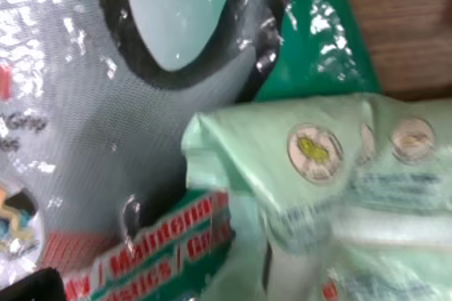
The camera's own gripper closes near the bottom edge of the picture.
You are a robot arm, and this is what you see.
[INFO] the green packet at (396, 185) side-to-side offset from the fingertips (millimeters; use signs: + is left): -30
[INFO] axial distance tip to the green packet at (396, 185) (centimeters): 2
